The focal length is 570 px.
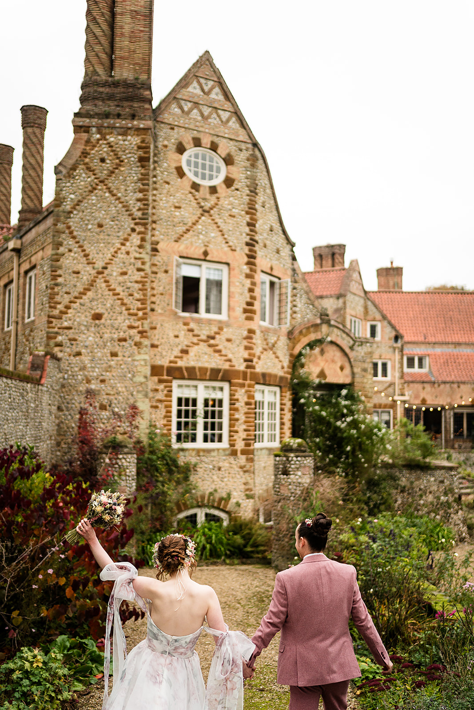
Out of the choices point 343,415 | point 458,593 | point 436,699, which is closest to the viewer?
point 436,699

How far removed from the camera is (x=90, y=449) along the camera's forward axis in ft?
41.1

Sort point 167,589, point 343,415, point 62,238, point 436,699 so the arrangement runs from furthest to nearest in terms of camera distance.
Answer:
point 343,415 > point 62,238 > point 436,699 > point 167,589

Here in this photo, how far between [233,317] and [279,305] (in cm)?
202

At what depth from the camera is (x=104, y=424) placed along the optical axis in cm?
1302

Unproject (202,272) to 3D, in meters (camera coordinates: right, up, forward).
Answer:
(-0.88, 2.10, 14.42)

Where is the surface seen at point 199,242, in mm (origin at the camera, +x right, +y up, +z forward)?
(-933, 2817, 14266)

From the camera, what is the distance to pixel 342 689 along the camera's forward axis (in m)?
3.82

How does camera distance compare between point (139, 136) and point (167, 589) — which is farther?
point (139, 136)

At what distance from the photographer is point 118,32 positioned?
1404cm

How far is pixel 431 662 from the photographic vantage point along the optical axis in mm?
5762

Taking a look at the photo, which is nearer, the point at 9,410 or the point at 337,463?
the point at 9,410

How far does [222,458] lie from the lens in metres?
14.1

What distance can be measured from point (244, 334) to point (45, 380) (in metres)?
5.13

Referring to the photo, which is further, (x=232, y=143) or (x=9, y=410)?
(x=232, y=143)

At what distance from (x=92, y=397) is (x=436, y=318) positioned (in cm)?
2670

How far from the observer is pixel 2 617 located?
218 inches

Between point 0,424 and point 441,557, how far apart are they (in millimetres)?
7477

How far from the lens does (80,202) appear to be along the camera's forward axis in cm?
1350

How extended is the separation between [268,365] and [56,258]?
607cm

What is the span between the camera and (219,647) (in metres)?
3.73

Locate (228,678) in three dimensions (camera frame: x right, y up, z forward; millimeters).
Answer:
(-58, -2114, 3725)

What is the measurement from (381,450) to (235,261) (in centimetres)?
648
